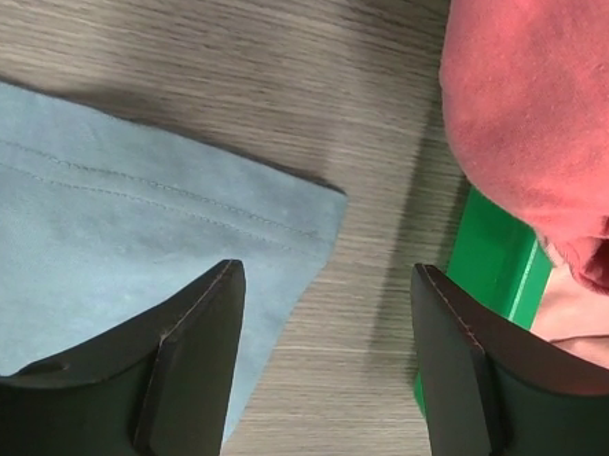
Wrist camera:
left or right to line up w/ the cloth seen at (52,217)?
Left
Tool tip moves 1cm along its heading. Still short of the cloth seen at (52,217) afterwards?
Yes
